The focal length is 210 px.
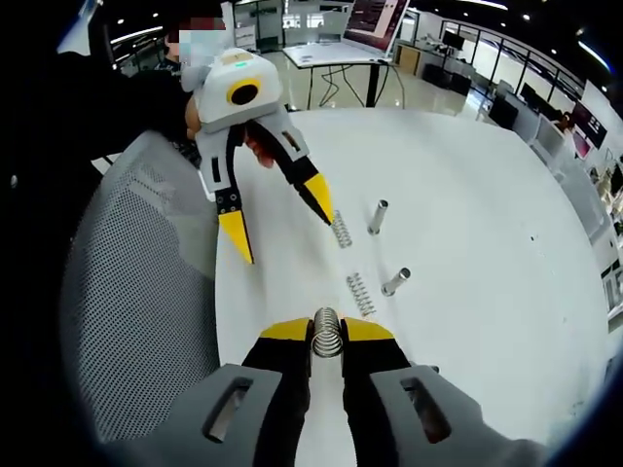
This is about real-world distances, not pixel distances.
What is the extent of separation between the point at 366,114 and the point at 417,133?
142mm

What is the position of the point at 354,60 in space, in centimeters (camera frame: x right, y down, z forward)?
(9.1, -42.6, 37.9)

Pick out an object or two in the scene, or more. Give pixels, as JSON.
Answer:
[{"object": "mesh chair", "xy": [135, 292]}]

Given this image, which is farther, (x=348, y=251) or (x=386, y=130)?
(x=386, y=130)

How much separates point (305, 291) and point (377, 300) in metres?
0.084

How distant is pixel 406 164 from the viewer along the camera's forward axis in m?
0.356

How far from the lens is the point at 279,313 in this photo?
0.710ft

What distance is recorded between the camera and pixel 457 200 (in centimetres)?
30.8

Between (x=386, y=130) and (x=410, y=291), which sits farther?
(x=386, y=130)

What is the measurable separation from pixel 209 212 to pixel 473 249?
42.0 cm

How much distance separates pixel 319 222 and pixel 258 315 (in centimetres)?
14.7

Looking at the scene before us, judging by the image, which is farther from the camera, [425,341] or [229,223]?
[425,341]

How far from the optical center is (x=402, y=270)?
182mm

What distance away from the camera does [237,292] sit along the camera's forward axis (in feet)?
0.755

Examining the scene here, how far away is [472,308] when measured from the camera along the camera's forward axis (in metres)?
0.205

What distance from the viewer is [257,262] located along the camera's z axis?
0.829 feet

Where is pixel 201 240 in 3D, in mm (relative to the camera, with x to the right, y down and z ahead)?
(-171, 14, 268)

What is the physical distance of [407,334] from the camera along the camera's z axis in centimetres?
19.8
